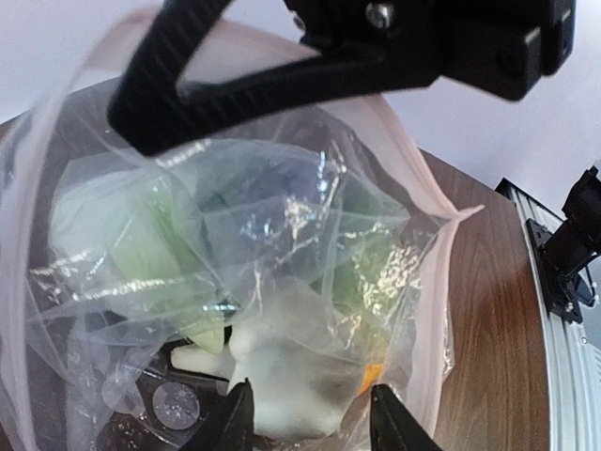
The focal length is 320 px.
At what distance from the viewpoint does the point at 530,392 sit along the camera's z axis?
0.21m

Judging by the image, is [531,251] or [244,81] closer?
[244,81]

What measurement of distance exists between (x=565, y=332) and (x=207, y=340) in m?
0.38

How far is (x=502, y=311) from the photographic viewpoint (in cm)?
27.2

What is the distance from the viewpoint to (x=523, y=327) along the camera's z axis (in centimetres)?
26.3

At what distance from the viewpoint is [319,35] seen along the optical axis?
7.9 cm

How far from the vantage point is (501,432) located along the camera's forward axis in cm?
17.6

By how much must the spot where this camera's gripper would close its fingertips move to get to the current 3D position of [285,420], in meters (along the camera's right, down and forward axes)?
(-0.011, 0.025, 0.024)

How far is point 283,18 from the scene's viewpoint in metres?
0.52

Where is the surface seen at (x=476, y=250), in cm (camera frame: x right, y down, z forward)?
(19.7, 1.8, 33.5)

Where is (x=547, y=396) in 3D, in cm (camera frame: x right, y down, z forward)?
(21.9, 14.8, 20.6)

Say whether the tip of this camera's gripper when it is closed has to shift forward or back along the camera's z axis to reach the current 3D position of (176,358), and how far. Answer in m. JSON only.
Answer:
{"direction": "forward", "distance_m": 0.059}

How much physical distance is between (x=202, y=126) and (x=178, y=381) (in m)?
0.14

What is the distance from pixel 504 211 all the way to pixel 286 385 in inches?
18.15

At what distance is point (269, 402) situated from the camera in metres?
0.12

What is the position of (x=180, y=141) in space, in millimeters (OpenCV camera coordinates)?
(-28, -21, 64)

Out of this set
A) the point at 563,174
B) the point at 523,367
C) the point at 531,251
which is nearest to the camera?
the point at 523,367

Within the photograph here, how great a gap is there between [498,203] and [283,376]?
1.543 ft

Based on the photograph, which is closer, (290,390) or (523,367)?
(290,390)

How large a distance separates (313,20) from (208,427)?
0.11 meters

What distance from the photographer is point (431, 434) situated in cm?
16.6

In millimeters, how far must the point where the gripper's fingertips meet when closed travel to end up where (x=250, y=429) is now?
22

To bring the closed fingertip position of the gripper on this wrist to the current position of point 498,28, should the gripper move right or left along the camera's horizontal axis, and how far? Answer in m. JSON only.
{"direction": "right", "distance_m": 0.041}

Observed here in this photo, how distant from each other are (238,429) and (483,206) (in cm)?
45.9

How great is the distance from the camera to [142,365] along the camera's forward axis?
146 mm

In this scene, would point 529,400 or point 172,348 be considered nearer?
point 172,348

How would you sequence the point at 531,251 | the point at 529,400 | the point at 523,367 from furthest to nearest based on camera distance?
the point at 531,251 > the point at 523,367 > the point at 529,400
